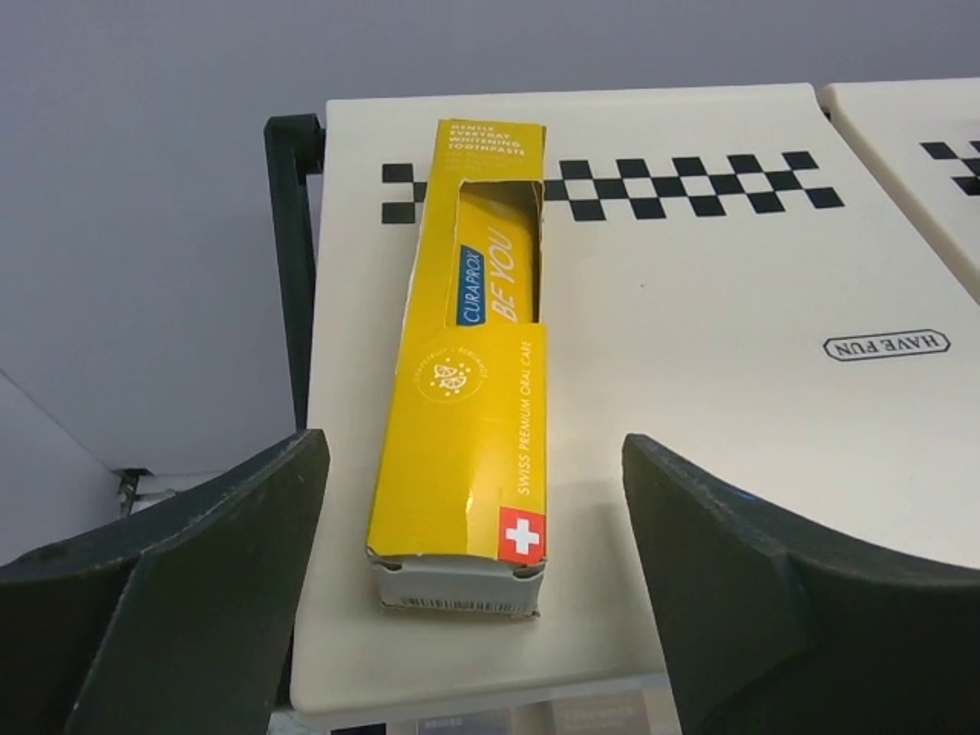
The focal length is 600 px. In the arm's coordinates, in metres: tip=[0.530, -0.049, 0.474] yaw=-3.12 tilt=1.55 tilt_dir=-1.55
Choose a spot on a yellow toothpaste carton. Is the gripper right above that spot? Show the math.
Yellow toothpaste carton: pixel (457, 535)
Going straight down, the gripper lands at: (472, 445)
Gap right in the image: about -0.003 m
Gap up in the image: about -0.032 m
Image right, in the arm's axes = (cos(yaw), sin(yaw)) = (cos(-3.12), sin(-3.12)) = (-1.000, -0.022)
Image up, in the arm's axes = (-sin(yaw), cos(yaw)) = (0.022, -1.000)
Move = gap right * image right + gap up * image up = -0.003 * (-1.000, -0.022) + (-0.032) * (0.022, -1.000) = (0.002, 0.032) m
New position = tip + move = (0.530, -0.049) + (0.002, 0.032) = (0.532, -0.017) m
Length of the move = sqrt(0.002^2 + 0.032^2) = 0.032 m
Lined up (within 0.02 m)? 0.032 >= 0.02, so no
